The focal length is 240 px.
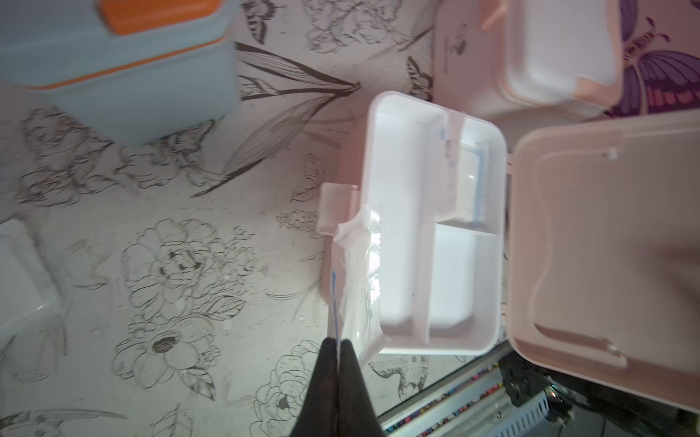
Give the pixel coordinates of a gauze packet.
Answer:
(356, 272)

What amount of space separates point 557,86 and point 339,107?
250mm

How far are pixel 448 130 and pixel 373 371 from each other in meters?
0.218

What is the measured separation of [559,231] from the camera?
24.1 centimetres

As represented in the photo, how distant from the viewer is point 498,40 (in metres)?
0.270

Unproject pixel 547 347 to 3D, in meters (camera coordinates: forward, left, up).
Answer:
(0.236, -0.203, -0.121)

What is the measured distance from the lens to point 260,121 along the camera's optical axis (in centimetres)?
32.1

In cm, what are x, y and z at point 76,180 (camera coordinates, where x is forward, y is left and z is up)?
(26.2, 28.1, 3.4)

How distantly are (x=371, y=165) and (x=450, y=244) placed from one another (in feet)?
0.371

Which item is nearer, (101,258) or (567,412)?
(101,258)

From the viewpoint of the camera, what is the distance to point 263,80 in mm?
326

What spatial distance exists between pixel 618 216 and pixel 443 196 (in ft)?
0.517

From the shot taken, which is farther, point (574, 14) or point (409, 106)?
point (574, 14)

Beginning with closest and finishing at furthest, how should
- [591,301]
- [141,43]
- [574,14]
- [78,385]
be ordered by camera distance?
1. [141,43]
2. [591,301]
3. [78,385]
4. [574,14]

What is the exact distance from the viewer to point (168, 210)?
0.931 ft

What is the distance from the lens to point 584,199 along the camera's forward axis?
0.236m

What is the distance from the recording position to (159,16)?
15.9 cm

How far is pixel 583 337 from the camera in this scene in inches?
8.91
